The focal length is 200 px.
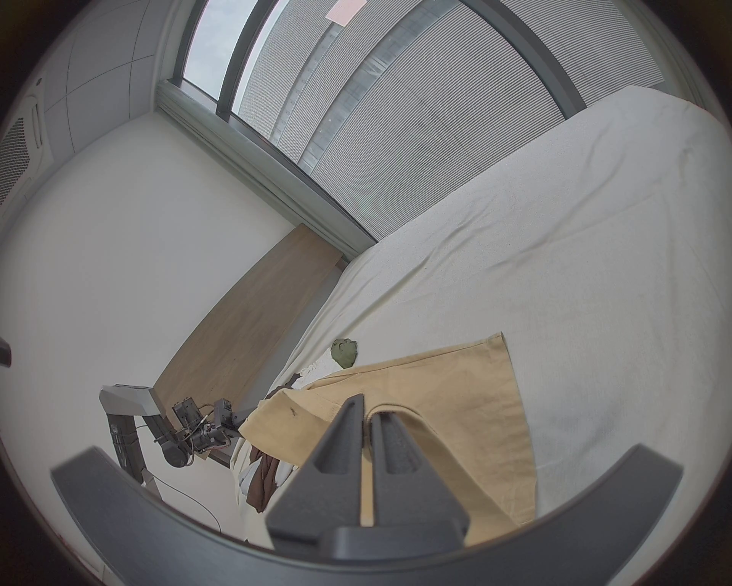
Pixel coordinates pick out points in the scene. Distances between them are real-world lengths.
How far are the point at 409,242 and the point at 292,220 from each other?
97.0cm

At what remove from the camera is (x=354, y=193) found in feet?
3.94

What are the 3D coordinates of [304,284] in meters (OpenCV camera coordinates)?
(-0.382, -0.062, 1.211)

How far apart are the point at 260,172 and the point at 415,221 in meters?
1.05

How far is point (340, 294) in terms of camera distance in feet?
3.44

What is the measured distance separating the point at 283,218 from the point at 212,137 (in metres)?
0.83

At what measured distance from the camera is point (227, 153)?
1.03 meters

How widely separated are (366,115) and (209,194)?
44.71 inches

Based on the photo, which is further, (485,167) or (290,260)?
(290,260)

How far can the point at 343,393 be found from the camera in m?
0.38

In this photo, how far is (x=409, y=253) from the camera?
0.70 meters

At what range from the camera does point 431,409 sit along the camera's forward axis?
0.25 m

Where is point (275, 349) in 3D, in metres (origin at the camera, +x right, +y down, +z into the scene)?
(-0.485, 0.295, 0.983)

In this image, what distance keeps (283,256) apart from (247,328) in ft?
1.65

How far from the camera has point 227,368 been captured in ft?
2.68

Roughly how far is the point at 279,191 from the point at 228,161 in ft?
1.69

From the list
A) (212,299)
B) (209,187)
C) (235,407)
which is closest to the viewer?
(235,407)

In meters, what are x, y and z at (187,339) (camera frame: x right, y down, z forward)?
(-0.879, 0.222, 0.751)

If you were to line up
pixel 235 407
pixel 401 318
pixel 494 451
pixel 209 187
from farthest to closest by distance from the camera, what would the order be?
pixel 209 187 > pixel 235 407 > pixel 401 318 > pixel 494 451

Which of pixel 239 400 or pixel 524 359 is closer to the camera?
pixel 524 359

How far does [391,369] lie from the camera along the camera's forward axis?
0.37 meters

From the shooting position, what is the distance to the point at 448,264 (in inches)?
18.01

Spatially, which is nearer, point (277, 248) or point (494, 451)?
point (494, 451)
